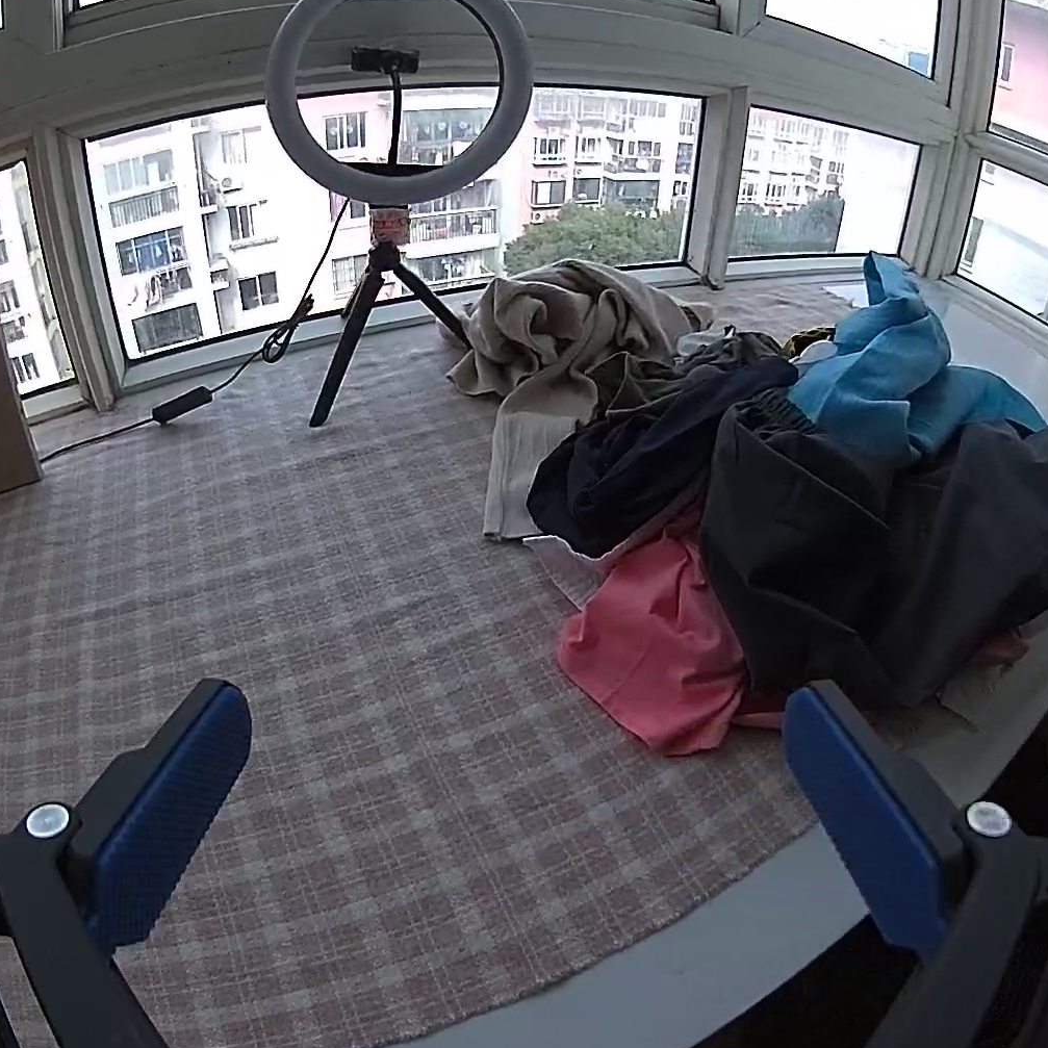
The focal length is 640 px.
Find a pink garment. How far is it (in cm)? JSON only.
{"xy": [653, 650], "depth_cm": 36.5}
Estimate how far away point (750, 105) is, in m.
0.812
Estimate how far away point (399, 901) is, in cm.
27.3
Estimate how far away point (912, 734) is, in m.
0.347
